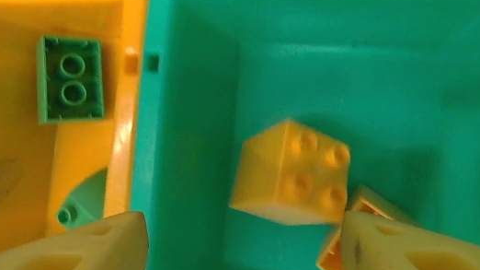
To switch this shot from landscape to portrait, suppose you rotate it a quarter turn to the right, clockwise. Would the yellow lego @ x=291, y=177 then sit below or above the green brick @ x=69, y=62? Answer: below
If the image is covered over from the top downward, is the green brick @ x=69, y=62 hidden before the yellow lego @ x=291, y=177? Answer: yes
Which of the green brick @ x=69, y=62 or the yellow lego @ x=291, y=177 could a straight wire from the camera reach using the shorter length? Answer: the yellow lego
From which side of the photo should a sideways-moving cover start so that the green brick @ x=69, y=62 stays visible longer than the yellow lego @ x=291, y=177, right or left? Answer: right
